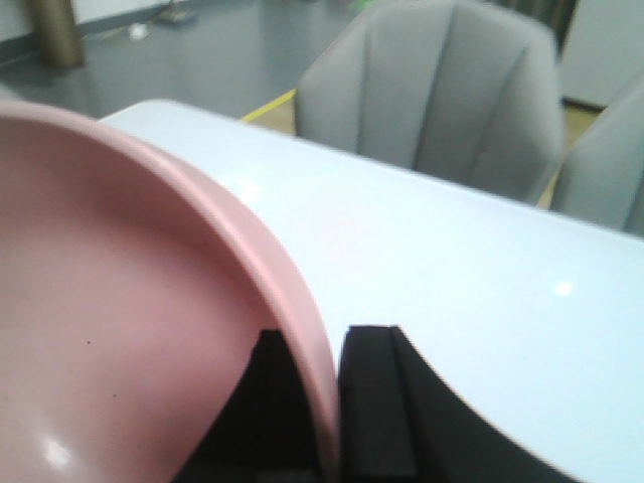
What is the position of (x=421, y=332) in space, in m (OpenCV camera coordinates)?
(0.098, 0.099, 0.477)

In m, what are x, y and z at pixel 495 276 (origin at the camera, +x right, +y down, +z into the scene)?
(0.193, 0.051, 0.545)

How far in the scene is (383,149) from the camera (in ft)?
3.302

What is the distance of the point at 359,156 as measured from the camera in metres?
1.019

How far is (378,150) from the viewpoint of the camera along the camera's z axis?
3.311 ft

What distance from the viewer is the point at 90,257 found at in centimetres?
14.8

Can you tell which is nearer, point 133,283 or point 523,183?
point 133,283

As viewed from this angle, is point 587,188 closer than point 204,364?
No

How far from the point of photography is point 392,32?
3.038 ft

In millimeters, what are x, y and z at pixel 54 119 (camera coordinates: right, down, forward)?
(-53, -22, 100)

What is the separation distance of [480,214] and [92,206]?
0.570 meters

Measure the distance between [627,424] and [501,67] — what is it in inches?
24.70

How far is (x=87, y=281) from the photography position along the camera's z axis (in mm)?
151

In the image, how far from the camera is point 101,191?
131mm

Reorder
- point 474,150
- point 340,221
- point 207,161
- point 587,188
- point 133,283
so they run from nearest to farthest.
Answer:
point 133,283
point 340,221
point 207,161
point 587,188
point 474,150

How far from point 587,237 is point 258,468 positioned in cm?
63.2

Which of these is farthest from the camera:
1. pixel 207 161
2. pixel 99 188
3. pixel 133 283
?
pixel 207 161

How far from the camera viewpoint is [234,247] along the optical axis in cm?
8.7

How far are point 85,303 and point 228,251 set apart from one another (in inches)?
2.15

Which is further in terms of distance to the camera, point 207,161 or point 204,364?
point 207,161

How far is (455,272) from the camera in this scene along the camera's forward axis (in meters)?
0.549

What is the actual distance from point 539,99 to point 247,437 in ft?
2.773

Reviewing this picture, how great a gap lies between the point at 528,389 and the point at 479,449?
15.93 inches
